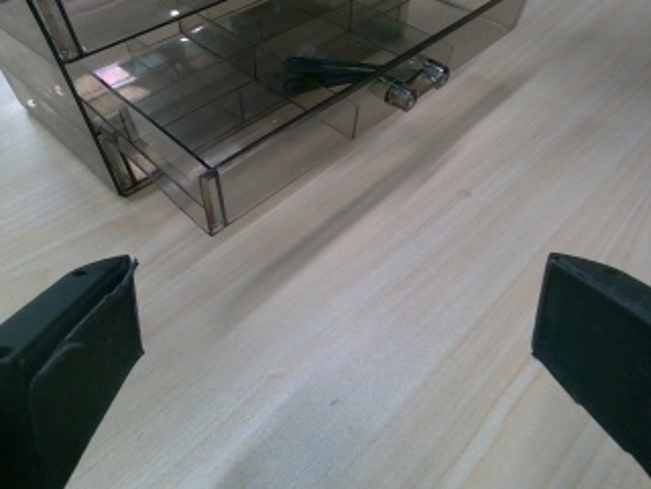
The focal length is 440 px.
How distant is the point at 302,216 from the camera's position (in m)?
0.209

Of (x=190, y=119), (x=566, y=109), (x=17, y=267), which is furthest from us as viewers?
(x=566, y=109)

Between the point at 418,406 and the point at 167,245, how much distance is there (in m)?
0.125

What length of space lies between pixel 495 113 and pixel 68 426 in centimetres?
26.5

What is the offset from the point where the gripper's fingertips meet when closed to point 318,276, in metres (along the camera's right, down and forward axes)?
(-0.005, 0.006, 0.074)

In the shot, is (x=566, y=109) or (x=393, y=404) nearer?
(x=393, y=404)

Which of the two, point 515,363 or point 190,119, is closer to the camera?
point 515,363

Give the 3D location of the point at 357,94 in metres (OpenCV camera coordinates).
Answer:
(0.012, -0.060, 0.178)

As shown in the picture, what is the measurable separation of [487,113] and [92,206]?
0.224 metres

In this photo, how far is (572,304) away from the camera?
8.6cm

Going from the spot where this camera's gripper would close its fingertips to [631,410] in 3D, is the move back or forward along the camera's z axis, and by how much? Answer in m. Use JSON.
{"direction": "back", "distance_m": 0.038}

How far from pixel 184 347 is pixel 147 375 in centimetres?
1.6

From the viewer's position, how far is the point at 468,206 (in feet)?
0.705

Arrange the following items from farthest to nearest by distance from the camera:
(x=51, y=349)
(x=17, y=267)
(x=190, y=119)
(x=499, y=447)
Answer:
(x=190, y=119) → (x=17, y=267) → (x=499, y=447) → (x=51, y=349)

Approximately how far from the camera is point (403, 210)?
0.697 feet

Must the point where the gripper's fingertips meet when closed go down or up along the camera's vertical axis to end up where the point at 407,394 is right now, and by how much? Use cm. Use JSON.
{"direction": "down", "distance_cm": 4.4}

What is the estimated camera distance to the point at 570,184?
22.5cm

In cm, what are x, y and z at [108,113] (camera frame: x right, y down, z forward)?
(-8.8, -5.3, 17.3)

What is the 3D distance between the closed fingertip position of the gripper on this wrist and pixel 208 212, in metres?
0.059

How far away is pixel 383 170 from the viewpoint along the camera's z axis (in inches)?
9.13

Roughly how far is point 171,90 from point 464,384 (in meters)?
0.188

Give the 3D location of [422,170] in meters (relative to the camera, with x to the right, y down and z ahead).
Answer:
(0.049, -0.038, 0.232)

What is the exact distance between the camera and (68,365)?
62mm

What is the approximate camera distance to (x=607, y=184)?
0.225 m

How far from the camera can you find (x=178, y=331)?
17.0 centimetres

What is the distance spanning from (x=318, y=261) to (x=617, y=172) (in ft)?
0.526

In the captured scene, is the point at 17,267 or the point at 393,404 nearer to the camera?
the point at 393,404
